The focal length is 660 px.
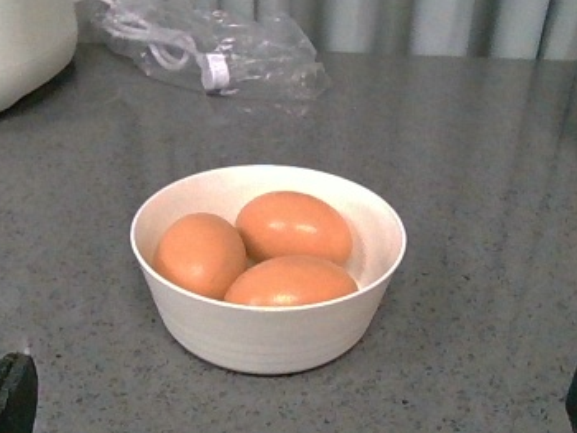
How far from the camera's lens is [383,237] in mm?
301

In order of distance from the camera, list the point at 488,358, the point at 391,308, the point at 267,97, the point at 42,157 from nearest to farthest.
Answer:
the point at 488,358 < the point at 391,308 < the point at 42,157 < the point at 267,97

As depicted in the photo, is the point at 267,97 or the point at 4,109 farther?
the point at 267,97

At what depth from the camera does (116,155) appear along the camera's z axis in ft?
1.482

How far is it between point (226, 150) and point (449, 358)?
239mm

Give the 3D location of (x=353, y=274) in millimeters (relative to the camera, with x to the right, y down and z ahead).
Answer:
(30, 27, 310)

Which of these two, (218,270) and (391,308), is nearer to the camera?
(218,270)

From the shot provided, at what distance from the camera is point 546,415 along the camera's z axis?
263 mm

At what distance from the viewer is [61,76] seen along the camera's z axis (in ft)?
1.920

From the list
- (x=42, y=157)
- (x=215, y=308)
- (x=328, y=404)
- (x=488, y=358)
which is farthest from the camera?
(x=42, y=157)

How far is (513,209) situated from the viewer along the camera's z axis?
1.342 ft

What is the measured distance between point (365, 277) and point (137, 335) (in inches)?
4.21

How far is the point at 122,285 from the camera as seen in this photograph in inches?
12.64

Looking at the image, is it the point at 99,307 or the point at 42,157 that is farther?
the point at 42,157

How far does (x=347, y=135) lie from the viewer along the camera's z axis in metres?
0.501

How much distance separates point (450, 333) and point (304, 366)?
0.076 metres

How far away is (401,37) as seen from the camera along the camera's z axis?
71.4 centimetres

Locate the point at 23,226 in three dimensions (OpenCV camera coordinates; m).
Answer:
(-0.152, 0.006, 0.365)

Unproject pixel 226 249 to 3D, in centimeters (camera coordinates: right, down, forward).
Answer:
(-2.7, 1.4, 28.4)

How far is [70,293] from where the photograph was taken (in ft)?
1.025

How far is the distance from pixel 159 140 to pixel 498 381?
0.976 ft

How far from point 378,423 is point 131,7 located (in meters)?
0.519

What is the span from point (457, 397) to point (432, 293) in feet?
0.229
